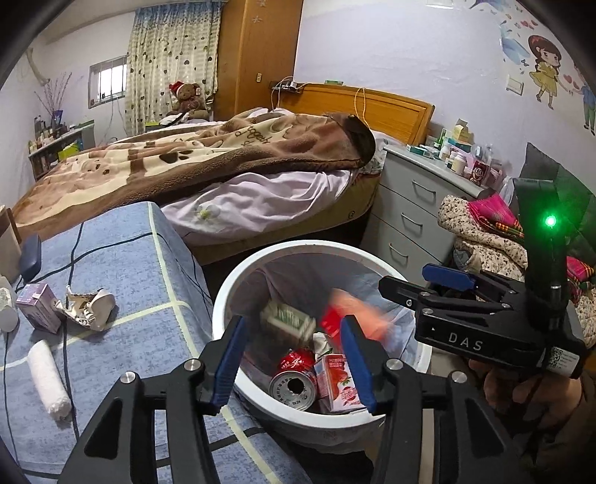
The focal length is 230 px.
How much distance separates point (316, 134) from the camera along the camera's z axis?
32.06 inches

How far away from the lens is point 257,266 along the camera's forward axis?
11.19 inches

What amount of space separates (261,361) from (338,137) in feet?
2.658

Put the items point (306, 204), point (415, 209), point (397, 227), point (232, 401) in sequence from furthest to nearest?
point (397, 227)
point (415, 209)
point (306, 204)
point (232, 401)

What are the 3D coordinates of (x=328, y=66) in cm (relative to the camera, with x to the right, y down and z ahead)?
(25.6, -150.5, 128.4)

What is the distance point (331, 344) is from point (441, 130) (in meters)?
1.216

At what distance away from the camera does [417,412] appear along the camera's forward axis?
0.049 m

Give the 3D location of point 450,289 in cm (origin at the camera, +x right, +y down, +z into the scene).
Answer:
(15.4, 2.8, 19.0)

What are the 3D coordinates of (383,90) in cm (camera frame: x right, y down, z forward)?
(53.7, -104.8, 104.3)

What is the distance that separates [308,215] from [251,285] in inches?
17.32

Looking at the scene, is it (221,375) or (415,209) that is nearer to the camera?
(221,375)

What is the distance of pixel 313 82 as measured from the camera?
147.1 cm

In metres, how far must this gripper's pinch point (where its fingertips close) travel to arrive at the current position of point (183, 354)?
0.126

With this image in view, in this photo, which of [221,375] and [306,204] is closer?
[221,375]

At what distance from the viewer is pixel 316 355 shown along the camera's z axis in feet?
0.908

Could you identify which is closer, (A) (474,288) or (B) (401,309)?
(A) (474,288)

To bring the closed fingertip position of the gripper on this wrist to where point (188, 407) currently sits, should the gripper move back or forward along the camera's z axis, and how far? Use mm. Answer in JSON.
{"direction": "back", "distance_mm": 77}

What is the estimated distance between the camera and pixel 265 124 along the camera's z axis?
0.878 meters

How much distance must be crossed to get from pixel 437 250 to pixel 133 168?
1.180 m

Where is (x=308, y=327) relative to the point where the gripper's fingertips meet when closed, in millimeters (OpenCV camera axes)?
(17, 53, 162)

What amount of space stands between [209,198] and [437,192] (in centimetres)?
71.4

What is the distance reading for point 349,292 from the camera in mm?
334

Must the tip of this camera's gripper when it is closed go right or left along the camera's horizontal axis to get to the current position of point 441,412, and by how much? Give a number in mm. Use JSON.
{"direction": "right", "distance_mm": 51}

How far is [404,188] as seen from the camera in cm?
75.0

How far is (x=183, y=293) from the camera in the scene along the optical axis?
24.9 cm

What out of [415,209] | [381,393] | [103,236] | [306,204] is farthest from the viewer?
[415,209]

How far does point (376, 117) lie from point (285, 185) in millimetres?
888
